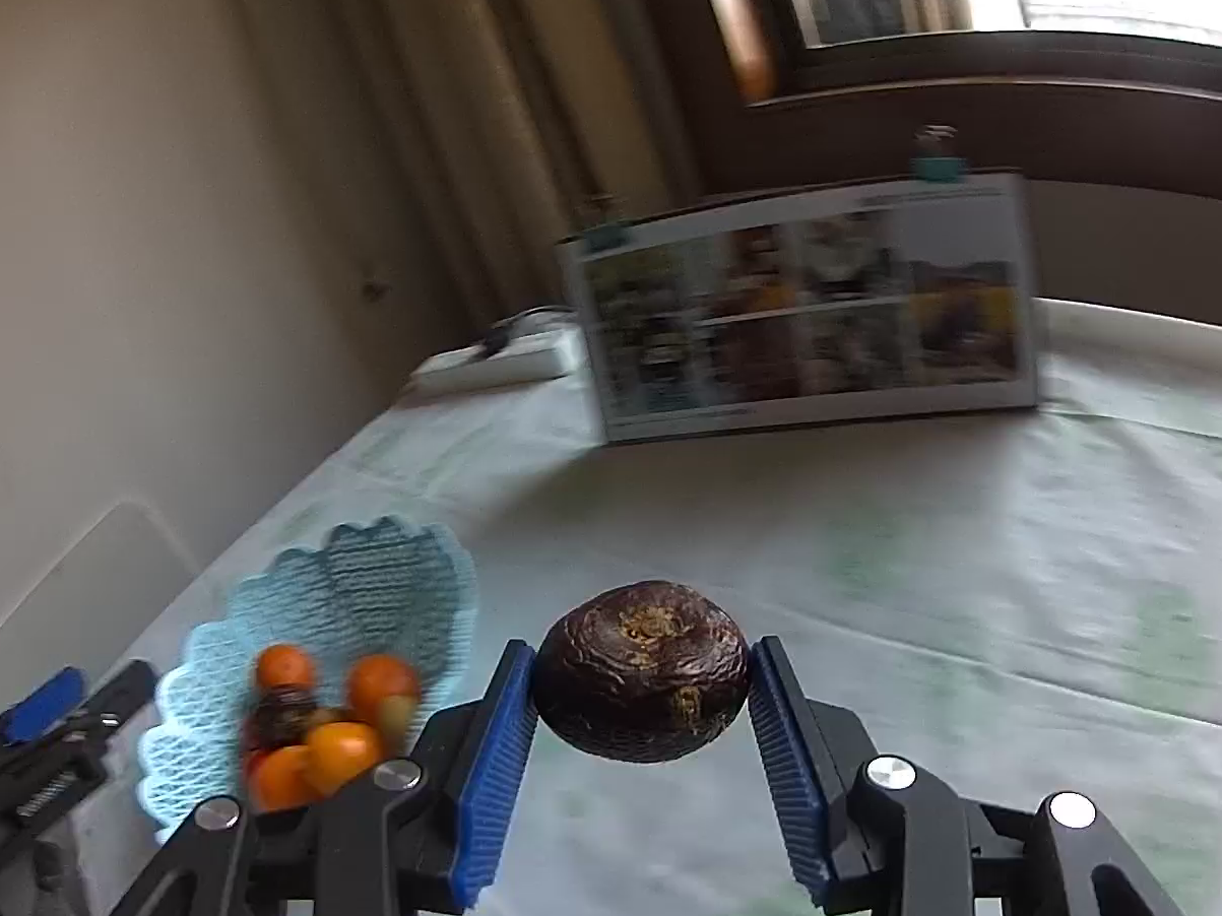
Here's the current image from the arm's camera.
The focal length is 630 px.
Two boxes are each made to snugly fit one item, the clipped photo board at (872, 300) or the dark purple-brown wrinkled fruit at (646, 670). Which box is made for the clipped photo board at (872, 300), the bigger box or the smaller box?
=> The bigger box
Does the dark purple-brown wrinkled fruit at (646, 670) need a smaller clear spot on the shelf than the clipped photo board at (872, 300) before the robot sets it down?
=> Yes
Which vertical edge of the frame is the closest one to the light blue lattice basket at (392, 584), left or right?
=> Left
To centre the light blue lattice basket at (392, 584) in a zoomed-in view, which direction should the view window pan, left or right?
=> Left
